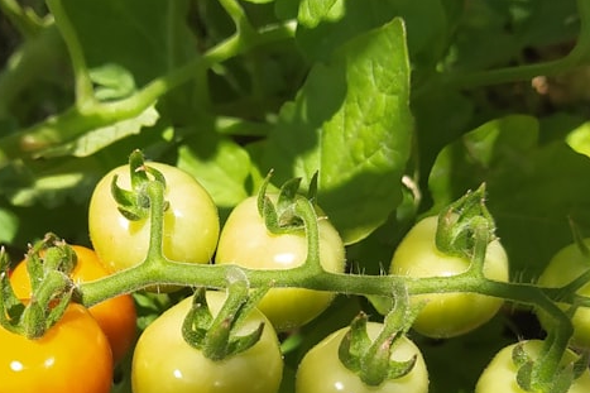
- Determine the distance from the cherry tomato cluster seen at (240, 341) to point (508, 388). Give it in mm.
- 55 millimetres.
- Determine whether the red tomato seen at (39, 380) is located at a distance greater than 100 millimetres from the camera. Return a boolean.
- True
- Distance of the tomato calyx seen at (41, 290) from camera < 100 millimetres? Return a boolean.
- False
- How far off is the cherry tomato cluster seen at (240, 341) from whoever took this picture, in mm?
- 225 millimetres.
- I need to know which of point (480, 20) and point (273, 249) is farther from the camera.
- Point (480, 20).
